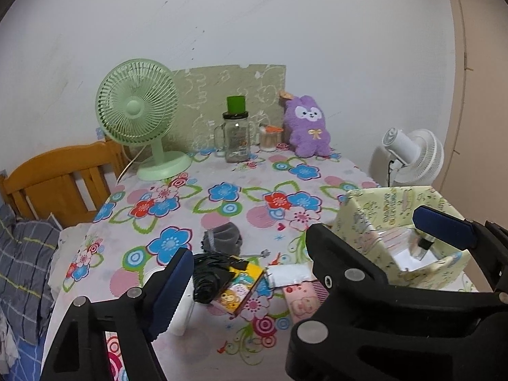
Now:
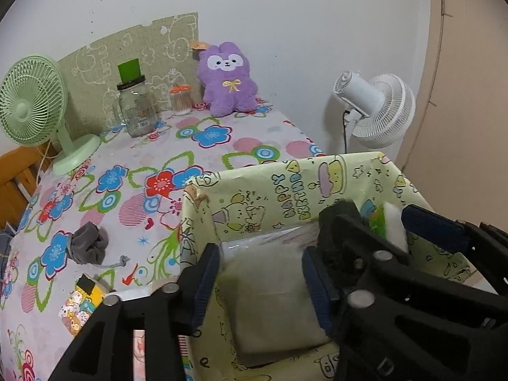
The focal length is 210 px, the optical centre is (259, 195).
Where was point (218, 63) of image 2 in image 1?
[304, 113]
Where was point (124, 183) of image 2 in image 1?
[241, 196]
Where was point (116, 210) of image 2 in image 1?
[241, 215]
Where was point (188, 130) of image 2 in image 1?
[282, 165]
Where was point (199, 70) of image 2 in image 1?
[287, 116]
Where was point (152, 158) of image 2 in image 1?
[260, 181]
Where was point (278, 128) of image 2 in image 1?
[351, 171]
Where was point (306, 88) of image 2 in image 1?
[359, 140]
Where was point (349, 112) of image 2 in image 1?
[393, 162]
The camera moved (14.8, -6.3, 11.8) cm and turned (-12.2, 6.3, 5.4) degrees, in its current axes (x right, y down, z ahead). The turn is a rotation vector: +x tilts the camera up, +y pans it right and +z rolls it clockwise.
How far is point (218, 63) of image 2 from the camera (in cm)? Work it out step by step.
Match in image 1: (304, 113)
Lens distortion: too large to triangulate
Depth by eye ≈ 44.1 cm
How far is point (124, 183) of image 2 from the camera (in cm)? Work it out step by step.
Match in image 1: (241, 196)
Lens distortion: too large to triangulate
Depth by eye ≈ 31.7 cm
